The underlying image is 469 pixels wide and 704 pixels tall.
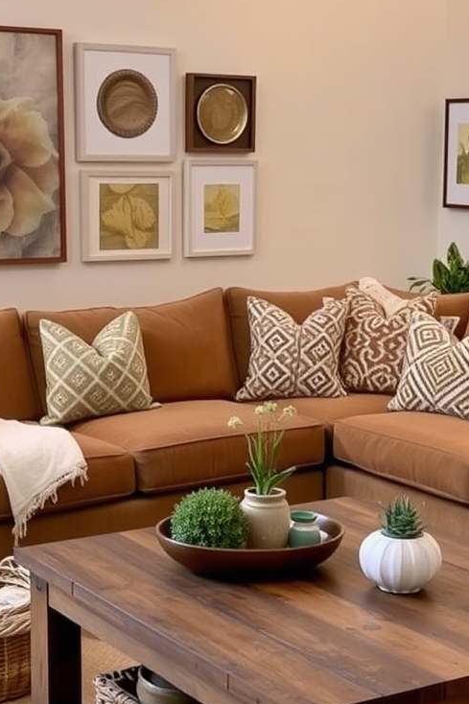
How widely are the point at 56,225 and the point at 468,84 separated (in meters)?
2.15

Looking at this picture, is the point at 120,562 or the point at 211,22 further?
the point at 211,22

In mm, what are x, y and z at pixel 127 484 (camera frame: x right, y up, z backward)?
(-353, -438, -4514)

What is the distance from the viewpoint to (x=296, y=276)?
6295mm

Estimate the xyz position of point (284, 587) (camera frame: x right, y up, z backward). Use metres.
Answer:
(0.11, -0.52, -3.02)

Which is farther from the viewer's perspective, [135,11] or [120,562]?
[135,11]

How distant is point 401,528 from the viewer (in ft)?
9.67

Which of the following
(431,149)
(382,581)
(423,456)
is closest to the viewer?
(382,581)

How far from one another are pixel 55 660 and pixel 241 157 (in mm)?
3292

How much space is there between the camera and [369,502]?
159 inches

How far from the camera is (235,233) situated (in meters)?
6.08

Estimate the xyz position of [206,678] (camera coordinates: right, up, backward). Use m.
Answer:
(-0.05, -0.62, -2.59)

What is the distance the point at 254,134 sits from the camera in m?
6.08

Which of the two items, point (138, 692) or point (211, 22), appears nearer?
point (138, 692)

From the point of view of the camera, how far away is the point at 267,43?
608 cm

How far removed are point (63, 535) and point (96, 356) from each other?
775 mm

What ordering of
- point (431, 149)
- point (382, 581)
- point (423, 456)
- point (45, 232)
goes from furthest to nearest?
point (431, 149) > point (45, 232) > point (423, 456) > point (382, 581)

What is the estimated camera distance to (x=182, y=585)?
3019mm

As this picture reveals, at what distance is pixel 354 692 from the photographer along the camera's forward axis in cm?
242

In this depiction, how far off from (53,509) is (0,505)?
0.60ft

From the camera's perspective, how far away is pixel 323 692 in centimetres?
242

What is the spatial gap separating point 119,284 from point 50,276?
1.10ft

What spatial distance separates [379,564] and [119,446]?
70.5 inches
